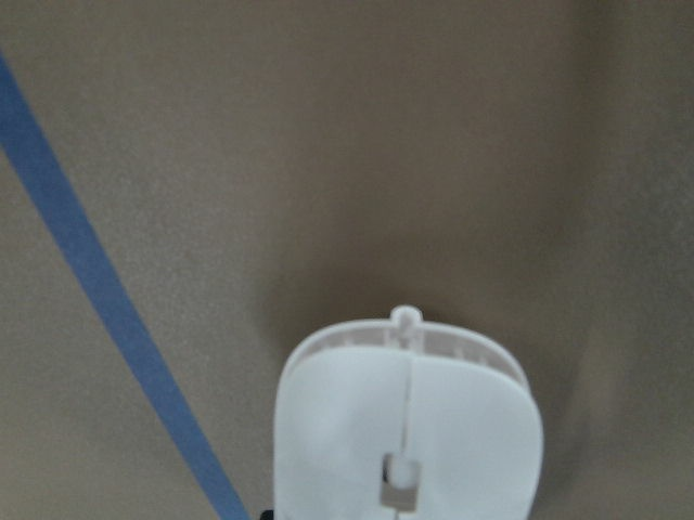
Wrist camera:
Could you figure out which of the spot at <31, 86> and the spot at <284, 402> is farther away? spot at <284, 402>
In three-dimensional space, how far apart are the small glossy white oval mouse seen at <407, 434> and the spot at <567, 277>? Use cm. Just the number. 5.4
Compared with the spot at <50, 333>, is the spot at <567, 277> closer to the camera? Yes.
How far is the small glossy white oval mouse seen at <407, 434> from me, looking through this camera? Use cm. Just the number. 12.3
Tell me the distance from the camera to the spot at <356, 101>. Use cm. Just the number. 9.9
For this image, determine the depth of the spot at <632, 40>. Use cm. Just the number. 9.0
The spot at <284, 179> — depth? Use cm. Just the number. 11.0
For the log: distance between the spot at <284, 402> and the spot at <50, 333>? Use cm. Just the number. 7.0
